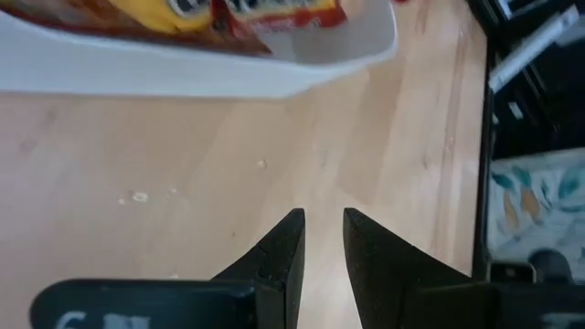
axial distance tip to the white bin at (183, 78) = 4.8 centimeters
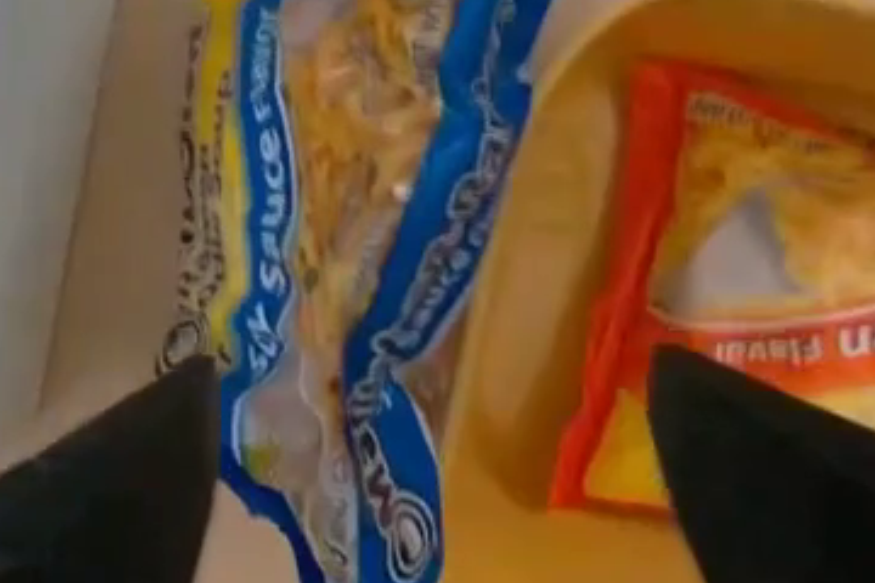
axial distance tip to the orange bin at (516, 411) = 10.5 centimeters
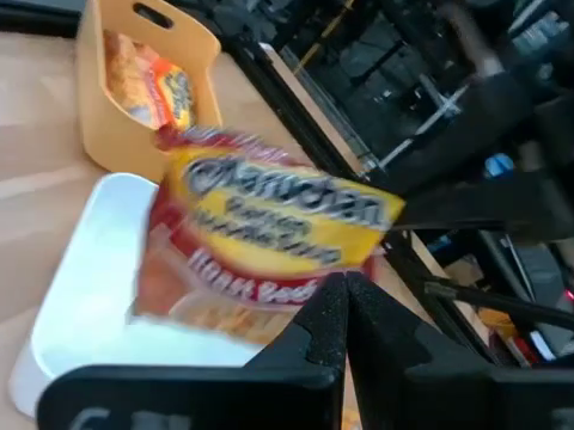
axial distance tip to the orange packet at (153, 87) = 30.4 centimeters
